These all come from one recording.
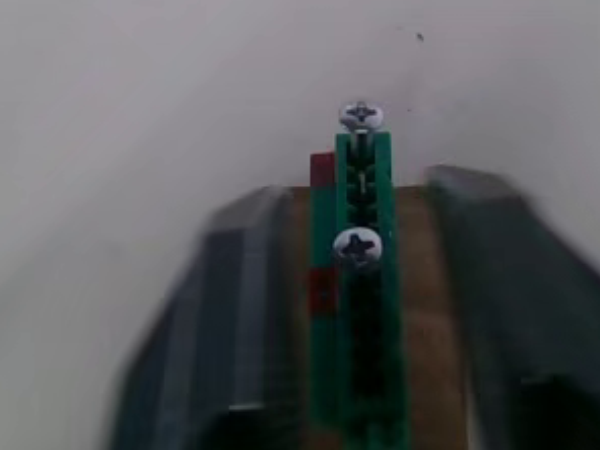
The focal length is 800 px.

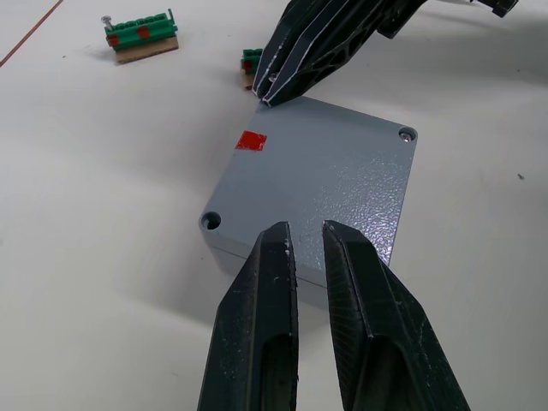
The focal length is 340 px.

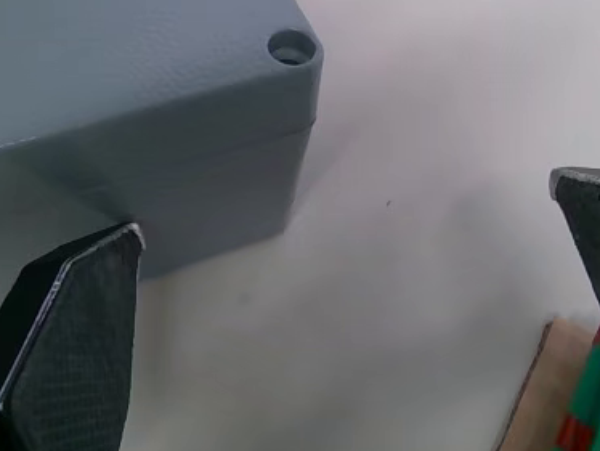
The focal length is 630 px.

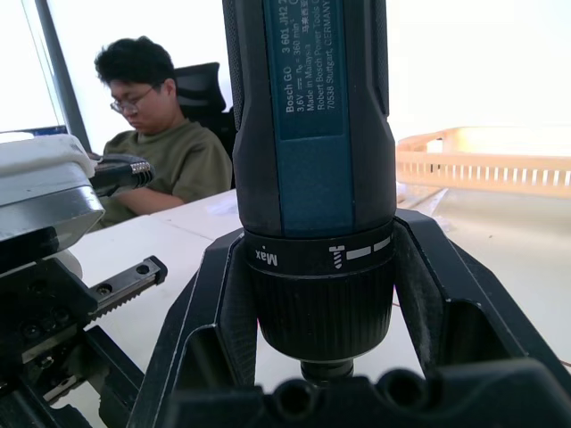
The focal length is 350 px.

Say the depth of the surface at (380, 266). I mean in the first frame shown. 101 mm
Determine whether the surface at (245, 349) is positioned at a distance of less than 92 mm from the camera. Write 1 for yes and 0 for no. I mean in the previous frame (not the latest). 0
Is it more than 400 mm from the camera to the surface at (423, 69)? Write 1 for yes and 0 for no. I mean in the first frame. 0
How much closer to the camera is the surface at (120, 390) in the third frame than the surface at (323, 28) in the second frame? 46 mm
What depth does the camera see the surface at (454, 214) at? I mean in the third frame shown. 159 mm
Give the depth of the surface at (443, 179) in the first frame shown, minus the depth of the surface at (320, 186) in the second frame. -27 mm
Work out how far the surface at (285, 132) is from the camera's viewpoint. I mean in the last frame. 69 mm
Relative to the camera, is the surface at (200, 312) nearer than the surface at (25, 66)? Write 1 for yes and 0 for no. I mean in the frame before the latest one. 0
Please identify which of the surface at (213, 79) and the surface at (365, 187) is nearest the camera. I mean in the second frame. the surface at (365, 187)
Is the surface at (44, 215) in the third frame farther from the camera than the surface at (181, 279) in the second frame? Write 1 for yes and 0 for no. 0
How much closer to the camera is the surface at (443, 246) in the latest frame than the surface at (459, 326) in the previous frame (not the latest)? 76 mm
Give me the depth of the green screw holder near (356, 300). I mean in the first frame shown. 100 mm
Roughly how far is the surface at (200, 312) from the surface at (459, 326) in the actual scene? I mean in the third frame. 59 mm
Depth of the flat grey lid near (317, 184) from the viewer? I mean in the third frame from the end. 134 mm
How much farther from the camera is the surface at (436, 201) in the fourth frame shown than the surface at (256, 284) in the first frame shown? 389 mm
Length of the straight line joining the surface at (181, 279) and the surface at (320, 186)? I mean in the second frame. 92 mm
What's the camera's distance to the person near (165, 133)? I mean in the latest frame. 1020 mm
